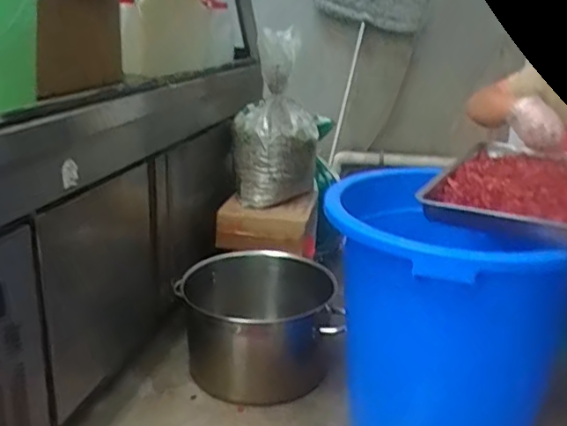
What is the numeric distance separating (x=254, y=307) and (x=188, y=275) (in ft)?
0.76

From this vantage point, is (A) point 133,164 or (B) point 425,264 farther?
(A) point 133,164

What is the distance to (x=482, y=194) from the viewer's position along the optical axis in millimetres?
1166

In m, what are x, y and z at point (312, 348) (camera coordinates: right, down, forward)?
(0.073, 0.346, 1.485)

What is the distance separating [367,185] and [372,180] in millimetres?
16

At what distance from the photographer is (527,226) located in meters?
1.05

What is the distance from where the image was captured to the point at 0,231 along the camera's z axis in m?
0.93

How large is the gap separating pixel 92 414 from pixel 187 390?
0.769 feet

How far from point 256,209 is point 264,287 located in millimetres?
278

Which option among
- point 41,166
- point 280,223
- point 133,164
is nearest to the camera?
point 41,166

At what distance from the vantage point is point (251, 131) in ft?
6.50

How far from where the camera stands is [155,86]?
138.3cm

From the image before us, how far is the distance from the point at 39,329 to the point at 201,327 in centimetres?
47.5

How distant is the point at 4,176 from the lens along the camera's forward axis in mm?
900

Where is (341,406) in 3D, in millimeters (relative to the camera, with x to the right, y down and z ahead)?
(149, 500, 1502)

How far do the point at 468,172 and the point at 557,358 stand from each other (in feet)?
2.23

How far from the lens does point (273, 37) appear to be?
1.85 metres

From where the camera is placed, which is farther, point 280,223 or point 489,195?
point 280,223

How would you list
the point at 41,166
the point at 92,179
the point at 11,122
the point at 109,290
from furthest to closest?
the point at 109,290, the point at 92,179, the point at 41,166, the point at 11,122

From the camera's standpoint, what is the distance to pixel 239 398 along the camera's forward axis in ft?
4.92

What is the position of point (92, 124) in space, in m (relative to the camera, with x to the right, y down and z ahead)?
(-0.359, -0.167, 1.095)

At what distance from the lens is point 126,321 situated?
1564 mm
